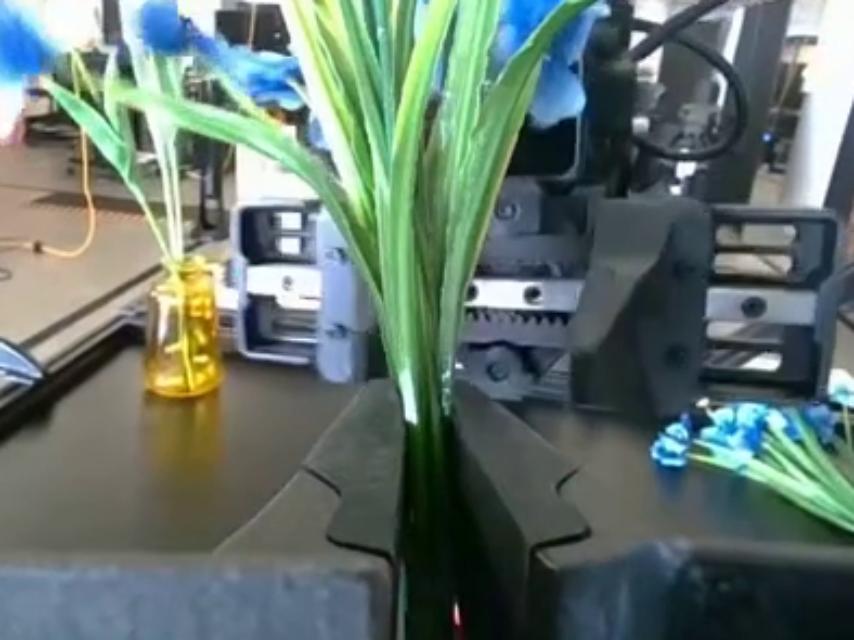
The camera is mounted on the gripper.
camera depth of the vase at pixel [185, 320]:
0.569 m
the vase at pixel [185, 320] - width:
0.056 m
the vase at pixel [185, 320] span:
0.110 m
